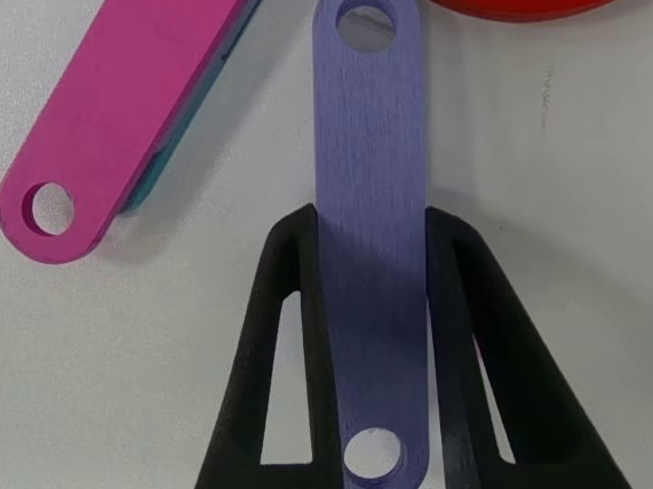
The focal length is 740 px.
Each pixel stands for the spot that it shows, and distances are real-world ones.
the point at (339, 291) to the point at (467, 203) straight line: 1.2 in
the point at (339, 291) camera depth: 4.8 in
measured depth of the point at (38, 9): 5.4 in
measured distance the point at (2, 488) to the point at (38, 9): 3.8 in
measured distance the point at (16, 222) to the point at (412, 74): 2.9 in
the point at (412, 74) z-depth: 4.7 in
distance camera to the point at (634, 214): 5.2 in
